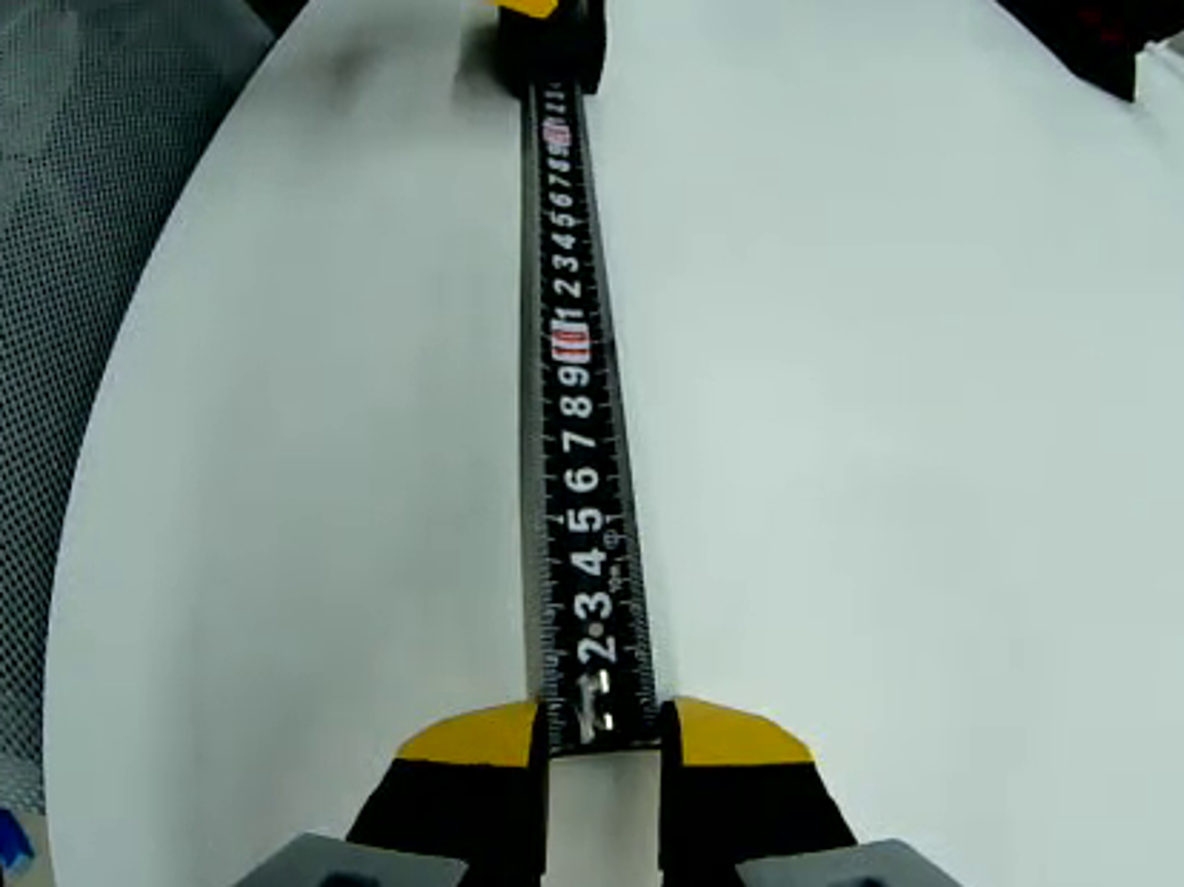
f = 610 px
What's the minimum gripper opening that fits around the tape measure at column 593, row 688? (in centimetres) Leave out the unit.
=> 2.6
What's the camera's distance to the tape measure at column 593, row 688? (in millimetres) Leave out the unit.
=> 111
